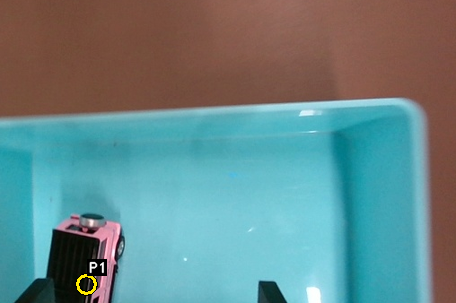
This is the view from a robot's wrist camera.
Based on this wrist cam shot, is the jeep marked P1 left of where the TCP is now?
yes
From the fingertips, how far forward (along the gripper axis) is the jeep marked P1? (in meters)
approximately 0.103 m
